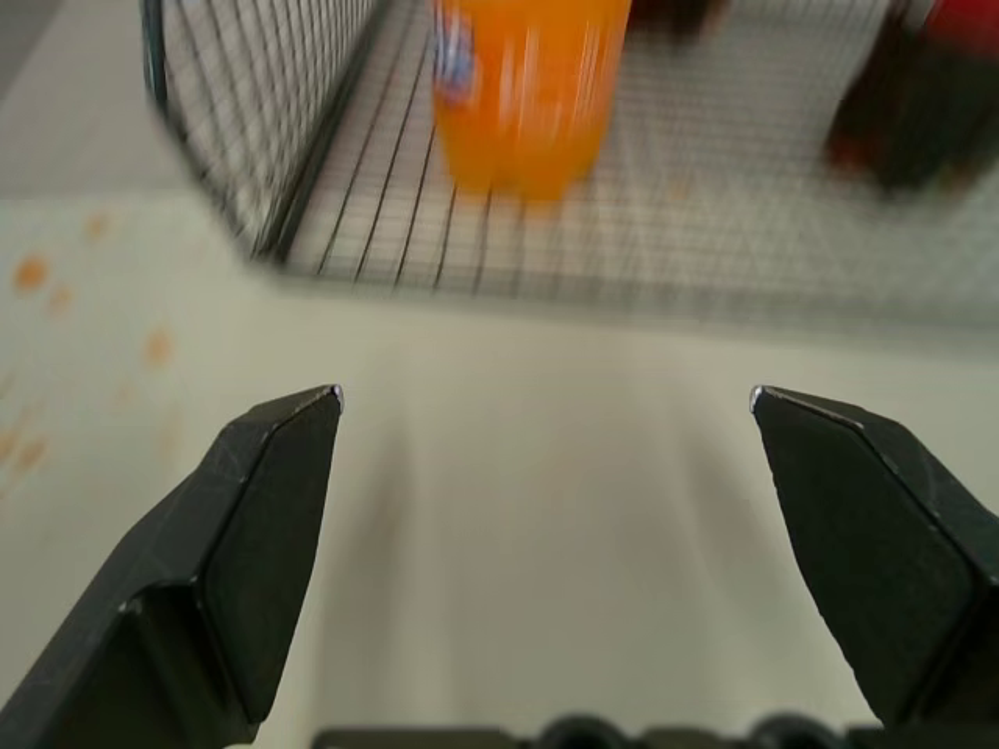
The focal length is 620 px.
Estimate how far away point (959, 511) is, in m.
0.065
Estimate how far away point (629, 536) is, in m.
0.158
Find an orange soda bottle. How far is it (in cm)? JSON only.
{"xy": [525, 69], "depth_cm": 18.4}
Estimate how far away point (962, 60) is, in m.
0.192
